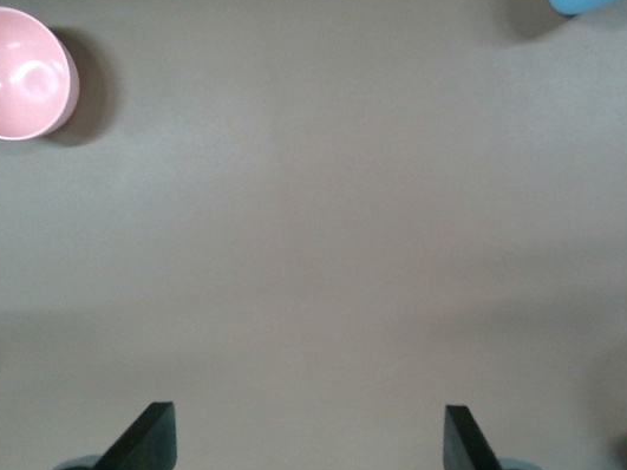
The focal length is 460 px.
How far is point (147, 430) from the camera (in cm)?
12.9
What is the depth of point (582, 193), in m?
0.553
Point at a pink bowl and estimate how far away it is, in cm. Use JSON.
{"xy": [19, 71], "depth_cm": 52.4}
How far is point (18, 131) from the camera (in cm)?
51.3
